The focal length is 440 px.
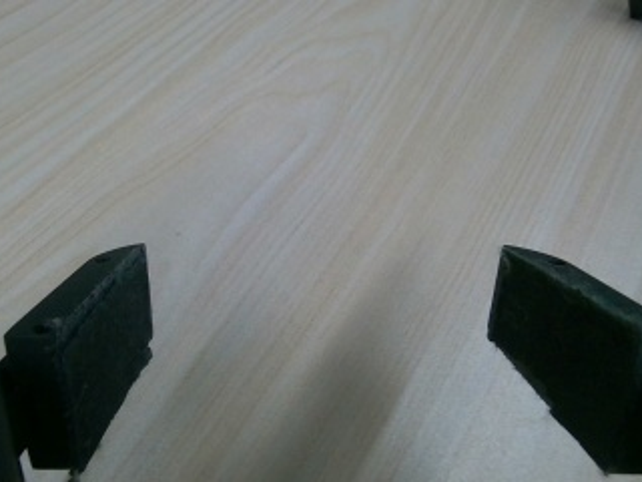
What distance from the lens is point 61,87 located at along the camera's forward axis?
15.8 centimetres

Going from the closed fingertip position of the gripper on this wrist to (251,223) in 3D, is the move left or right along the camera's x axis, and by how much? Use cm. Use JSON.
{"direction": "left", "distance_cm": 2.3}

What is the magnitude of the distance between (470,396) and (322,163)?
90 millimetres

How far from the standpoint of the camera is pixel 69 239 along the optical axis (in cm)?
13.2

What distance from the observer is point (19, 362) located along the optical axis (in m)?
0.059

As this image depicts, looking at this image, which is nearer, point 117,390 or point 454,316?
point 117,390

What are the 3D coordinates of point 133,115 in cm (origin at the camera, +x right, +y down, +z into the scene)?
(-7.0, -4.7, 15.6)

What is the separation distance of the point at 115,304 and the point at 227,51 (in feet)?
0.450

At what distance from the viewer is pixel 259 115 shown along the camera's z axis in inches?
6.50

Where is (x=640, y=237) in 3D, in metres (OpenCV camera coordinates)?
(0.114, -0.001, 0.166)

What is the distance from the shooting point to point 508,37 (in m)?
0.206

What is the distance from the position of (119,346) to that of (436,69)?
0.170 meters

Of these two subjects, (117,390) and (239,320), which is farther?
(239,320)

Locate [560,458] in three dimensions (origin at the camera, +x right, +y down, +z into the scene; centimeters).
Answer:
(6.6, 6.1, 12.7)

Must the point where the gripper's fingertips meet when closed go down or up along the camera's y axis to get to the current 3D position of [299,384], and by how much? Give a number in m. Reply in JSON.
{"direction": "down", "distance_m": 0.035}

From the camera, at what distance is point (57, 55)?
0.164 meters

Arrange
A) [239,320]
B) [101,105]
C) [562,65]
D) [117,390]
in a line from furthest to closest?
[562,65] > [101,105] > [239,320] > [117,390]

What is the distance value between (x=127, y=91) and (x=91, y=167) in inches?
1.45

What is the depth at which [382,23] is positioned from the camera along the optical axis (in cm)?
19.9

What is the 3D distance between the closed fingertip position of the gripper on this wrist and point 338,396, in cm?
4.0

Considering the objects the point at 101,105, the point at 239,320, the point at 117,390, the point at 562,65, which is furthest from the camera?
the point at 562,65

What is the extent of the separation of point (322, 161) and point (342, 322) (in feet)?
0.197

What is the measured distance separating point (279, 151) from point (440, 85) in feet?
0.253

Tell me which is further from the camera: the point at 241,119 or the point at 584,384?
the point at 241,119

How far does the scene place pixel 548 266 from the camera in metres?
0.084

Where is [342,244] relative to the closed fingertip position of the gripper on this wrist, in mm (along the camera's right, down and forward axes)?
(7, -5, 33)

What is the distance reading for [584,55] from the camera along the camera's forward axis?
0.208 meters
